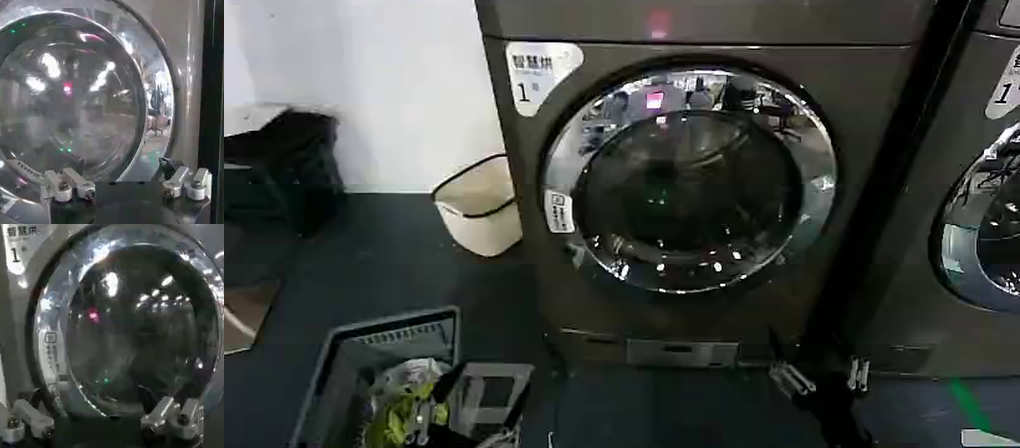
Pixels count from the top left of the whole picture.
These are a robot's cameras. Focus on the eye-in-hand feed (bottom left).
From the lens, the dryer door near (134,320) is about 65.5 cm away.
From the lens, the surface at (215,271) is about 69.3 cm away.
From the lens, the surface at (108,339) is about 63.3 cm away.
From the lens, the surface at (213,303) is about 67.8 cm away.
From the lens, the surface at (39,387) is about 54.8 cm away.
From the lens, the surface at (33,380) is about 54.6 cm away.
